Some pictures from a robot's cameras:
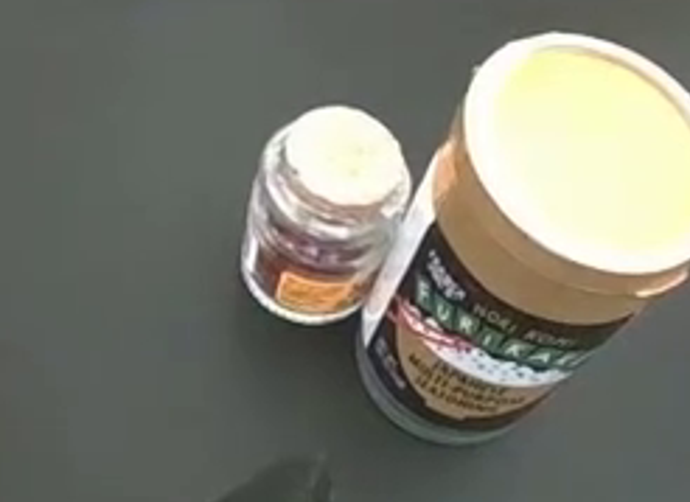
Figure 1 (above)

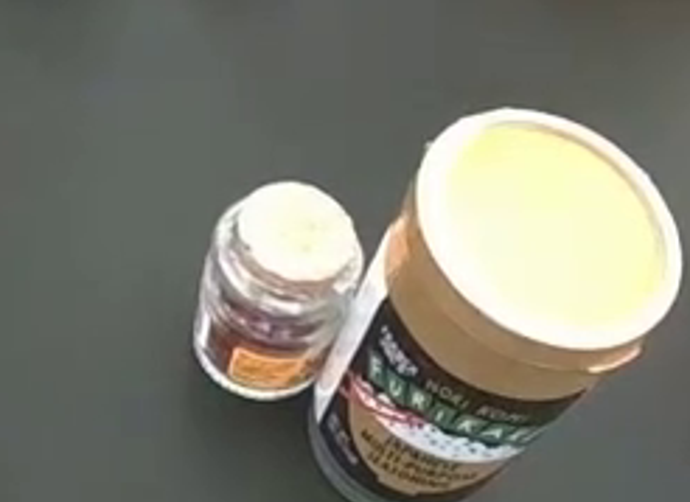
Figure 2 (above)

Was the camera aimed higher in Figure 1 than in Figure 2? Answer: No.
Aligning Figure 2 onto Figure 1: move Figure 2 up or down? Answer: Up.
